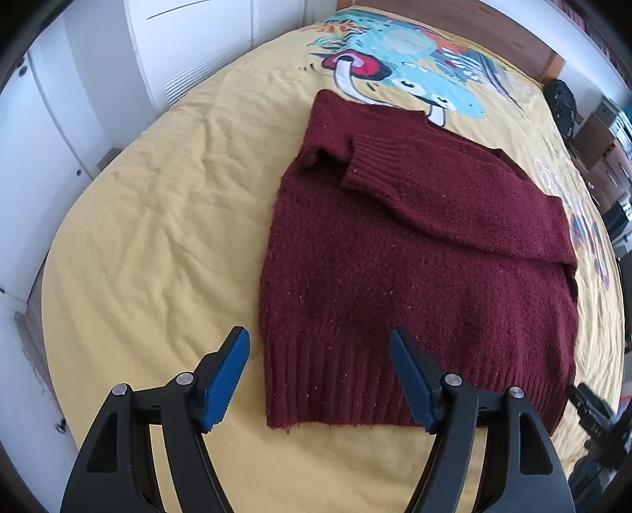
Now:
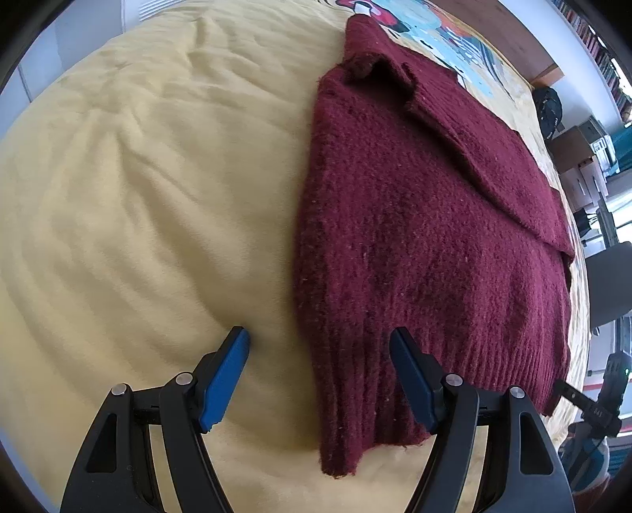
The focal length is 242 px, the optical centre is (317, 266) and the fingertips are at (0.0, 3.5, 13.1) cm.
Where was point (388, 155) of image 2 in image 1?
[324, 227]
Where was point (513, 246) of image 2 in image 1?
[464, 273]
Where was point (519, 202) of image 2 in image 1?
[477, 228]
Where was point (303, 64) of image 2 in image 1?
[275, 160]
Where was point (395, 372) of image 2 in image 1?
[321, 370]
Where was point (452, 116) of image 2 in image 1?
[392, 172]
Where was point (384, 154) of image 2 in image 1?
[321, 227]
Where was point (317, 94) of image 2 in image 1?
[278, 191]
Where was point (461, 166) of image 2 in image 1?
[395, 217]
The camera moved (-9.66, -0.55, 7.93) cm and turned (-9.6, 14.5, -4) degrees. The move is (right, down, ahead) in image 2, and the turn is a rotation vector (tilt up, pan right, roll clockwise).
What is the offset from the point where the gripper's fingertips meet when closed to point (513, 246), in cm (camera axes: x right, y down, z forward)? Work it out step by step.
Match in image 1: (464, 273)
Lens distortion: too large to triangulate
Depth ≈ 18.3 cm
Right of the camera ≈ 19.6 cm
Down from the camera ≈ -2.0 cm
From the fingertips = (right, down, depth) − fingertips = (19.6, -2.0, 18.3) − (0.0, 3.5, 13.1) = (19.6, -5.5, 5.2) cm
Between the fingers? no
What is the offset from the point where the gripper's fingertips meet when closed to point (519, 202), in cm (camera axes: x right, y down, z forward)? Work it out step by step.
Match in image 1: (477, 228)
Lens distortion: too large to triangulate
Depth ≈ 19.5 cm
Right of the camera ≈ 22.8 cm
Down from the camera ≈ -7.3 cm
From the fingertips = (right, down, depth) − fingertips = (22.8, -7.3, 19.5) − (0.0, 3.5, 13.1) = (22.8, -10.8, 6.4) cm
Between the fingers? no
